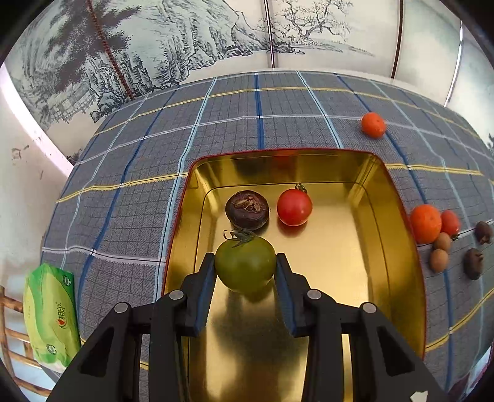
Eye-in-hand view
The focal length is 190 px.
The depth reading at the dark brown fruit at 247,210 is 16 centimetres.
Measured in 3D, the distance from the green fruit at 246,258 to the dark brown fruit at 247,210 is 6 centimetres.
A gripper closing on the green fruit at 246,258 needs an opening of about 4 centimetres.
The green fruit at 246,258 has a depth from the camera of 10 centimetres.
